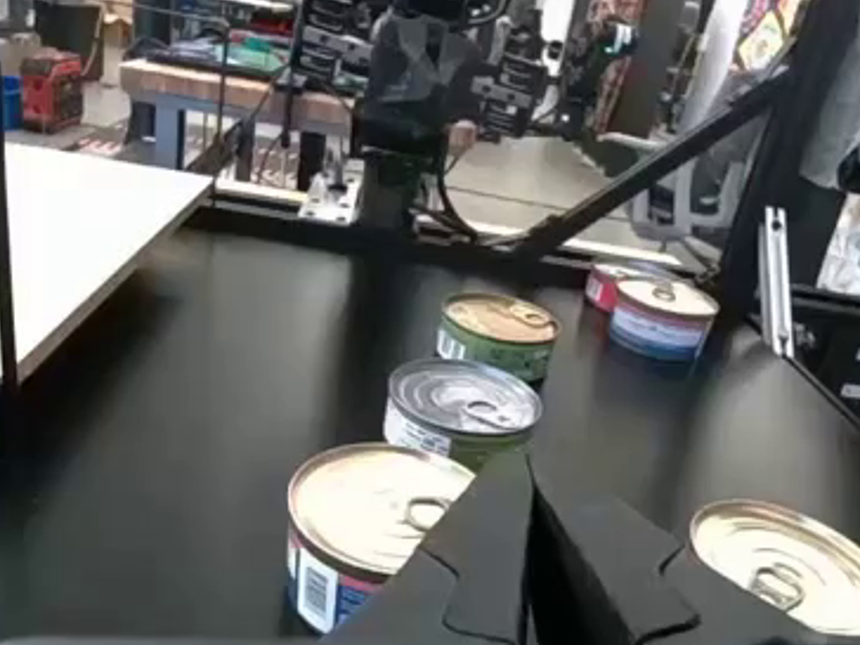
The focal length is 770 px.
To land on the gold-lidded tin at (771, 549), should the green-sided tin at (497, 334) move up or down on screen? down
Measured from the camera, is the gold-lidded tin at (771, 549) closer or farther than the green-sided tin at (497, 334)? closer
Answer right or left: where is the lid at (466, 398) relative to the gold-lidded tin at (771, 549) in the photo? left
In this image, would the green-sided tin at (497, 334) be right or left of the gold-lidded tin at (771, 549)? left
With respect to the image's vertical axis, is the lid at (466, 398) displaced down or up from the gold-lidded tin at (771, 549)? up
